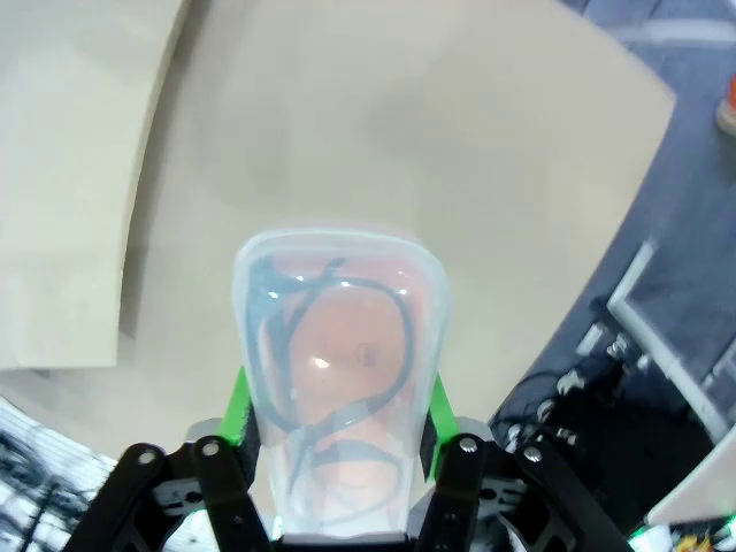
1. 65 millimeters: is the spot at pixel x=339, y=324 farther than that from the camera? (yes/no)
yes
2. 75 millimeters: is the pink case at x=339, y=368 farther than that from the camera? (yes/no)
yes
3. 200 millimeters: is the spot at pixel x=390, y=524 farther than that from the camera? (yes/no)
no
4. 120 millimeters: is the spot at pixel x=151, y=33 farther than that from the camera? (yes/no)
yes
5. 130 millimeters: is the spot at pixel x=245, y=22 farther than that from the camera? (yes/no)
yes
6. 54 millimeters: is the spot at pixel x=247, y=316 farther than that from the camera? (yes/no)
yes
